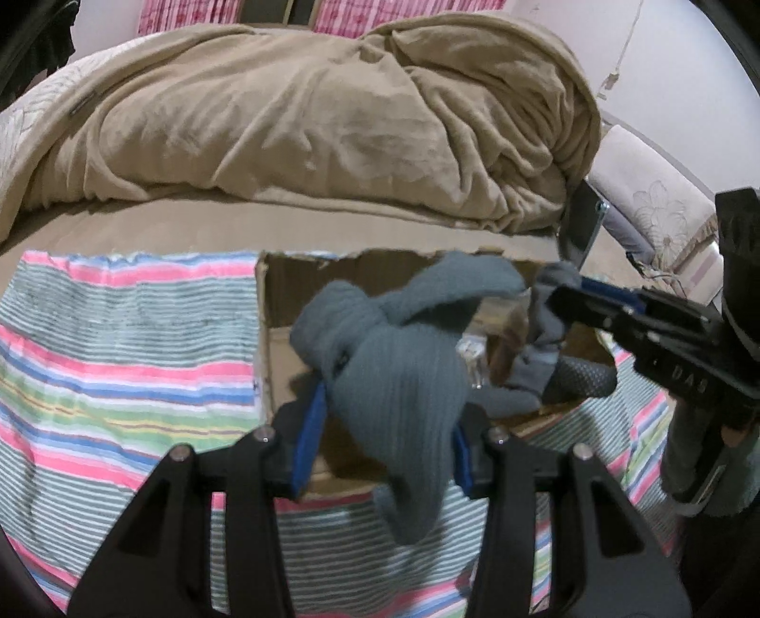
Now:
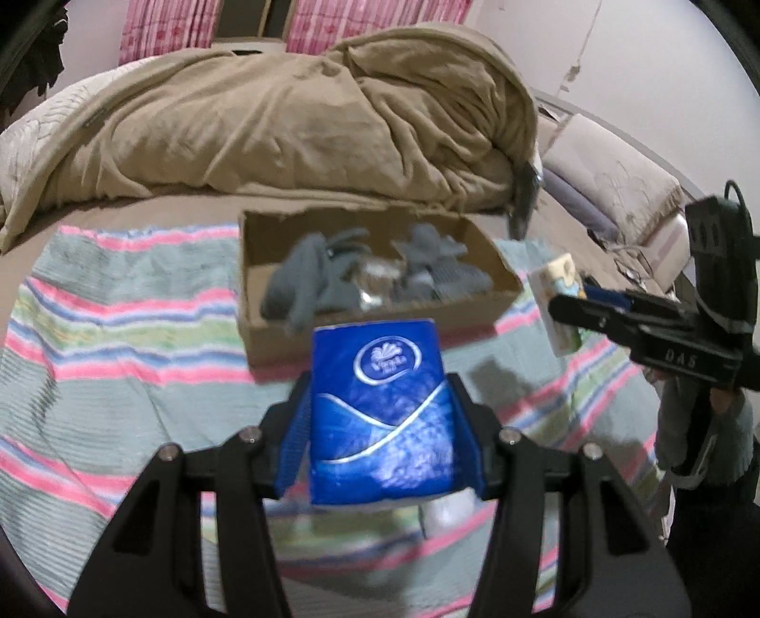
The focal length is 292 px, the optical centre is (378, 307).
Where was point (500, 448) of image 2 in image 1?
on the gripper
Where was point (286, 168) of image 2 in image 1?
[318, 171]
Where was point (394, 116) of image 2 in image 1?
[453, 117]
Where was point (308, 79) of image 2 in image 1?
[345, 63]
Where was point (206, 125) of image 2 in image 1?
[217, 112]
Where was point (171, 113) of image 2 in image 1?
[173, 97]
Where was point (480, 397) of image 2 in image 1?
hidden
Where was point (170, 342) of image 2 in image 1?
[168, 436]
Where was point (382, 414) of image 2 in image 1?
out of view
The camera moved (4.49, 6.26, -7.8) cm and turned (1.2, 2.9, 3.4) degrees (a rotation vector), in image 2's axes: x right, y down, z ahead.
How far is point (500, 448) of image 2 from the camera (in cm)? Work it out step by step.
Same point in image 1: it moves with the camera, so can't triangulate
Depth ≈ 7.2 cm
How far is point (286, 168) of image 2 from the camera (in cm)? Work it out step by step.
Same point in image 1: (318, 171)
Lens distortion: too large to triangulate
Depth ≈ 40.8 cm
